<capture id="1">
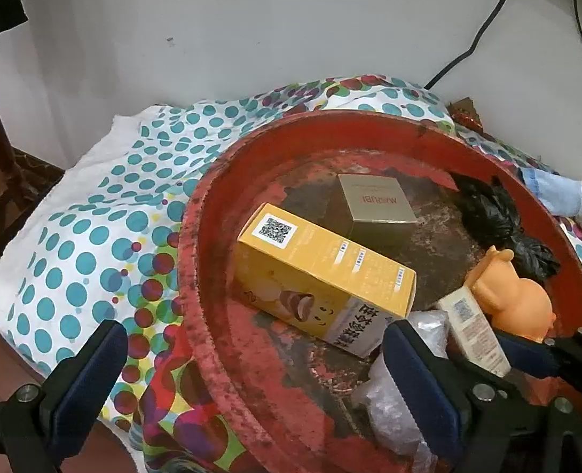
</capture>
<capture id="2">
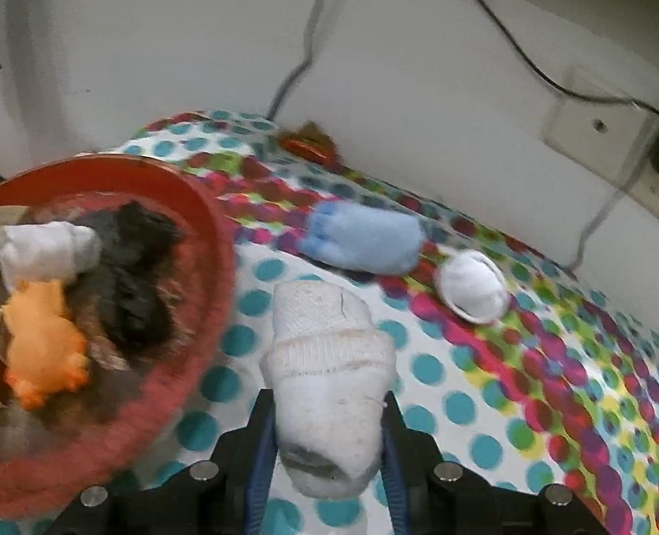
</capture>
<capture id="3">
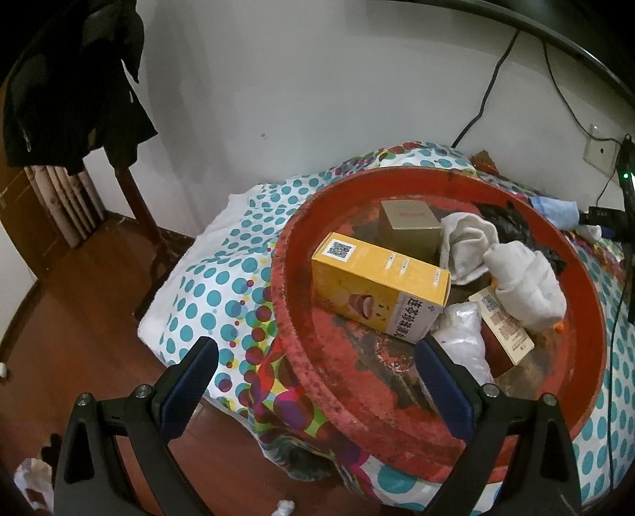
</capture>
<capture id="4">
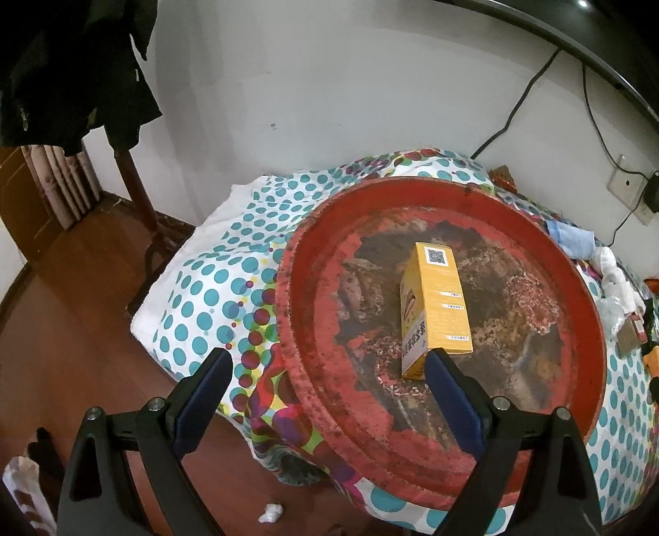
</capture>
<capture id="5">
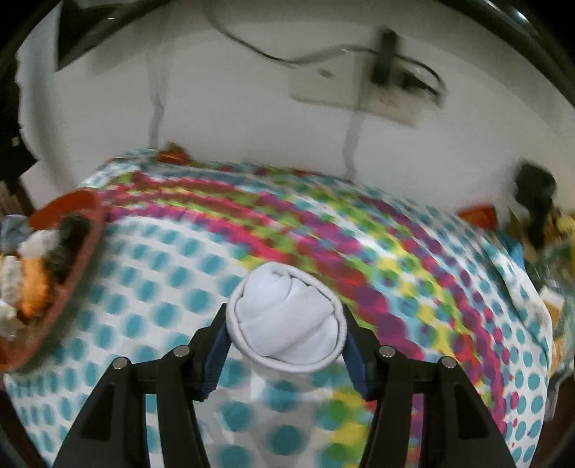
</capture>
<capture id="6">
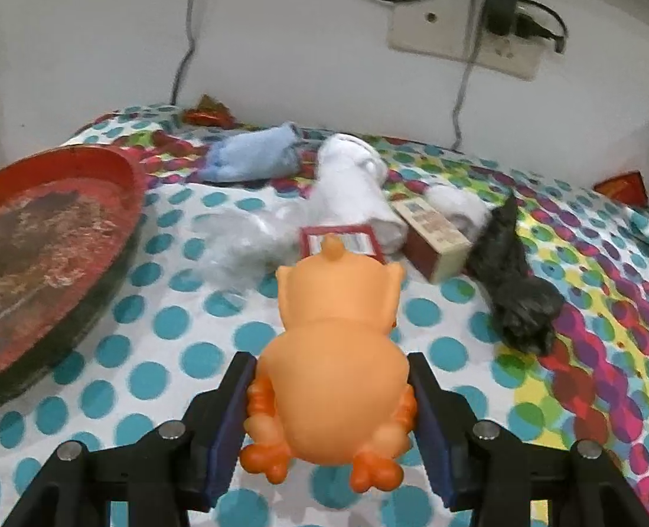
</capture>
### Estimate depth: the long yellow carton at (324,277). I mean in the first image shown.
0.144 metres

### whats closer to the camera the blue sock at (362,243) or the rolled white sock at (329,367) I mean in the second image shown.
the rolled white sock

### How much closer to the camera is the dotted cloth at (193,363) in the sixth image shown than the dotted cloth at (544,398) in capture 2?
0.048 metres

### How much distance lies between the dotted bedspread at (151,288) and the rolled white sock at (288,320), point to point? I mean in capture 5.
0.162 metres

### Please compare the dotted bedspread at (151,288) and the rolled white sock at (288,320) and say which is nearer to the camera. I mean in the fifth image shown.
the rolled white sock

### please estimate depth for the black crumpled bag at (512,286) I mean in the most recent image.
0.187 metres

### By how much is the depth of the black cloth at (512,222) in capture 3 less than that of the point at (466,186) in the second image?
0.177 metres

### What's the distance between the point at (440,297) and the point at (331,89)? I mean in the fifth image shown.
0.278 metres

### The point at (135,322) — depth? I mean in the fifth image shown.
0.157 metres

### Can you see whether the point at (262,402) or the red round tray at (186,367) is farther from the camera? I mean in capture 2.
the red round tray at (186,367)

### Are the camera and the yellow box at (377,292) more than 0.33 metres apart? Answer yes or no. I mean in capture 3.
no

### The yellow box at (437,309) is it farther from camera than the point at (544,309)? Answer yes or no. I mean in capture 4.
no

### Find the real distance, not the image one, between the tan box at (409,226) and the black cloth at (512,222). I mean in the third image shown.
0.130 metres

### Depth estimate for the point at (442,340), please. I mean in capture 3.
0.128 metres

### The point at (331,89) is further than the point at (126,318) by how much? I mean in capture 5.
0.068 metres

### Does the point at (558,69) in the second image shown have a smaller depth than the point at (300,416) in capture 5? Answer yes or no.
no

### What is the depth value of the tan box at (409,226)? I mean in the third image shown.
0.181 metres

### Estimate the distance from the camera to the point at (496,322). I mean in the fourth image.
0.193 metres

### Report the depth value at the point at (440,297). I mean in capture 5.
0.184 metres

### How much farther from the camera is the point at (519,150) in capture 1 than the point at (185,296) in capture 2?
0.174 metres

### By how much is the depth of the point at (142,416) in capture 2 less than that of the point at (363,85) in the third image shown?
0.190 metres

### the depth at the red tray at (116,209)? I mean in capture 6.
0.290 metres

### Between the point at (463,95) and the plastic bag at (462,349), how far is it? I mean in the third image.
0.440 metres

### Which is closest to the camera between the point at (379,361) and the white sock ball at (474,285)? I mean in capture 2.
the point at (379,361)

